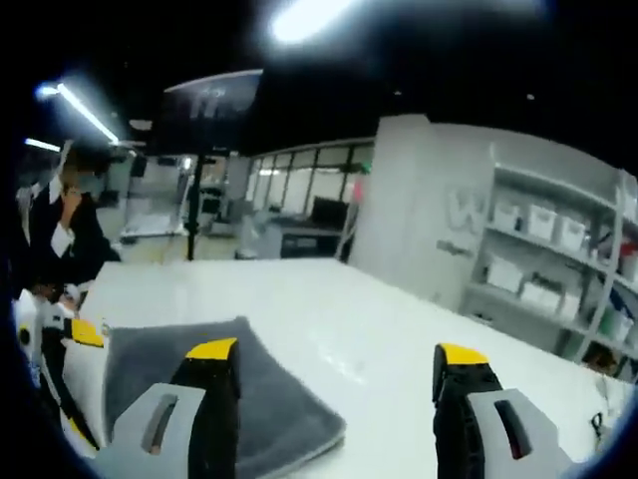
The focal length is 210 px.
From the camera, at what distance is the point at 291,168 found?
16.647 ft

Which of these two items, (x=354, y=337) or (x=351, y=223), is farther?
(x=351, y=223)

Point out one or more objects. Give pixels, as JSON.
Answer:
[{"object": "towel", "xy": [152, 357]}]

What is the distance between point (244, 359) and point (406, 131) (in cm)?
301.5

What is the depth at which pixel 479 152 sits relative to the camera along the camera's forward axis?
1896 millimetres

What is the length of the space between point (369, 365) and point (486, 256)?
2224 millimetres

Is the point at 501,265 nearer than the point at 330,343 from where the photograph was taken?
No

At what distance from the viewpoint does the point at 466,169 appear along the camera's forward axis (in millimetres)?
2043

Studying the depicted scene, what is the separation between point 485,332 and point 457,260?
5.883ft

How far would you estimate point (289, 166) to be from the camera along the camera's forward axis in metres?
5.113

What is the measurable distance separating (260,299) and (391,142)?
276.5 centimetres

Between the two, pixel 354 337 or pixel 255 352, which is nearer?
pixel 255 352

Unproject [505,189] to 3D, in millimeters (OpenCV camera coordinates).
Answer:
(1900, -657, 1670)

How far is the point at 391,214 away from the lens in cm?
266.3

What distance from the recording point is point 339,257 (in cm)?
296.3

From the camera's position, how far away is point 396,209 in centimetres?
261.6

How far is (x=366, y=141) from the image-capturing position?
11.497 feet

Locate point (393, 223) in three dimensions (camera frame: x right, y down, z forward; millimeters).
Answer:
(790, -337, 2657)
